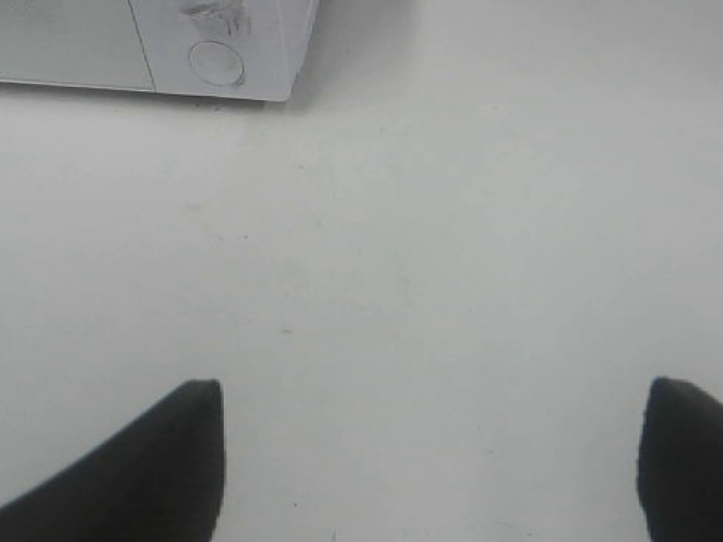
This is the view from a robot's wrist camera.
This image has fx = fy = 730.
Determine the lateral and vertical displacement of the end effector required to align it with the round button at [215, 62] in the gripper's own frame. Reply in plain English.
About 5.4 inches to the left and 0.3 inches up.
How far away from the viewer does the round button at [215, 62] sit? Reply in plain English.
It's roughly 19.3 inches from the lens.
